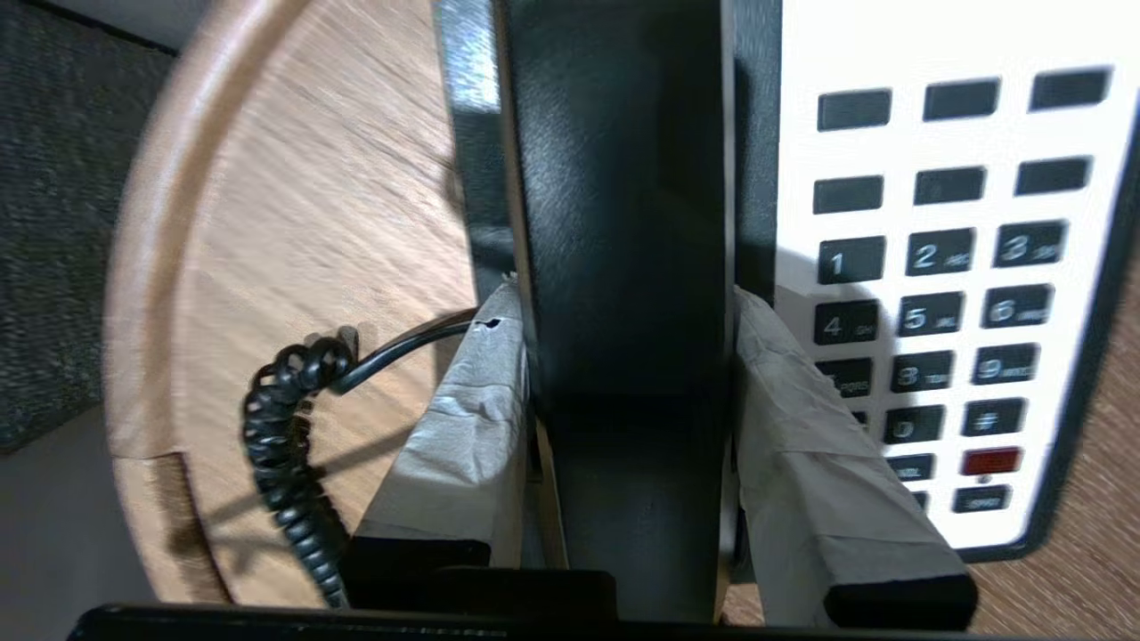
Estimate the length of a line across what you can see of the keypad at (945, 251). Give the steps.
Physical span ~ 1.5 cm
Edge pixels: (908, 255), (971, 249)
Span in pixels = sqrt((971 - 908)**2 + (255 - 249)**2) = 63 px
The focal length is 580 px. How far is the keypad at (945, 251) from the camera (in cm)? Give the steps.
Distance = focal length * physical span / span in pixels = 580 * 1.5 / 63 = 13.8 cm
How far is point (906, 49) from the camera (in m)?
0.122
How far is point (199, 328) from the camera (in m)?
0.182
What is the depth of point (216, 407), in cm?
18.8
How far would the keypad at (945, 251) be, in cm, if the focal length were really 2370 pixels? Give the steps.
Distance = focal length * physical span / span in pixels = 2370 * 1.5 / 63 = 56.4 cm
